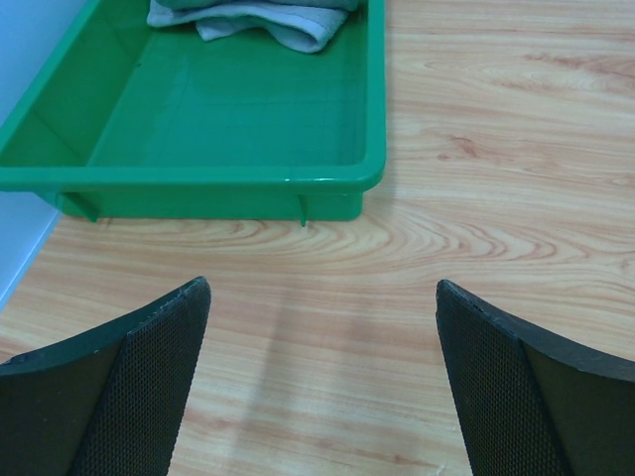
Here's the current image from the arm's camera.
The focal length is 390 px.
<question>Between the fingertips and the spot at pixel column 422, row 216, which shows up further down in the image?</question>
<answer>The fingertips.</answer>
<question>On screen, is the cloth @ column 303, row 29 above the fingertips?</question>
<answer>Yes.</answer>
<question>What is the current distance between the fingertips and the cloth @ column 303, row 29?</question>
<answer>Approximately 272 millimetres.</answer>
